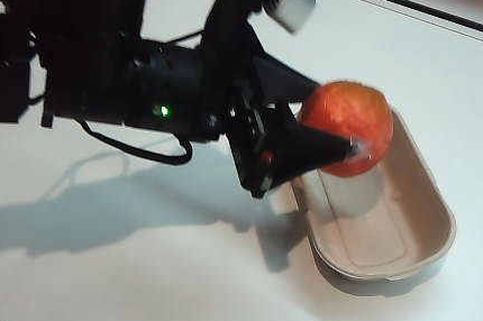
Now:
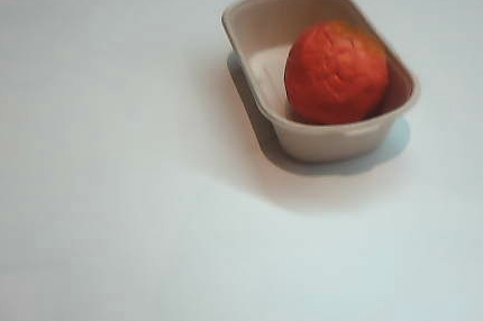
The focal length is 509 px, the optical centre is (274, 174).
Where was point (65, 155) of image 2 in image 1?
[153, 260]
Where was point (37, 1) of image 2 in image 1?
hidden
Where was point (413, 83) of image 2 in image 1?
[450, 225]
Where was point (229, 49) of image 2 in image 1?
hidden
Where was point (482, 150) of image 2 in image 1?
out of view
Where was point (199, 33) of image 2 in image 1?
hidden
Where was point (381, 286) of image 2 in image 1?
out of view
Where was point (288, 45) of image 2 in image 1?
hidden
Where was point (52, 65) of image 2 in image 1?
[138, 159]
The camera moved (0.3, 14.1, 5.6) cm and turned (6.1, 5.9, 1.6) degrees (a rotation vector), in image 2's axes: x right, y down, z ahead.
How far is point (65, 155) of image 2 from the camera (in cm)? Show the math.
Match in image 1: (153, 260)
Lens distortion: small
With the camera's turn undone = (153, 260) rotated by (-6.1, -5.9, -1.6) degrees = (96, 325)
Shift in y = 325 - 155 = 170 px
Pixels from centre = 325 - 174 = 151 px
Depth = (focal length · move down - pixels from centre · move ahead) / shift = (509 · 14.1 - 151 · 5.6) / 170 = (7176.9 - 845.6) / 170 = 6331.3 / 170 = 37.2 cm
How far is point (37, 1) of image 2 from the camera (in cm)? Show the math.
Match in image 1: hidden, so can't triangulate
Depth ≈ 53.7 cm
